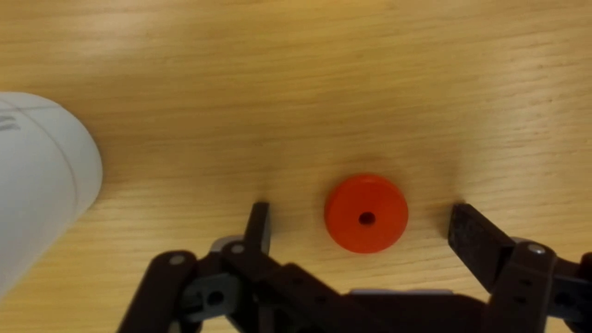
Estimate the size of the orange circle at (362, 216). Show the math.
Real size ≈ 3.6 cm
Edges: (337, 243), (394, 185)
Size in the image = √((394 - 337)² + (243 - 185)²) = 81 px
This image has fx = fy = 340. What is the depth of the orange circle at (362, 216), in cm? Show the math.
Distance = focal length × real size / size in the image = 340 × 3.6 / 81 = 15.1 cm
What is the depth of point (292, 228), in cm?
16.1
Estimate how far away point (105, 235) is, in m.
0.162
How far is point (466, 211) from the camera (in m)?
0.147
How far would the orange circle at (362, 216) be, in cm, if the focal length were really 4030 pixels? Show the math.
Distance = focal length × real size / size in the image = 4030 × 3.6 / 81 = 179.1 cm
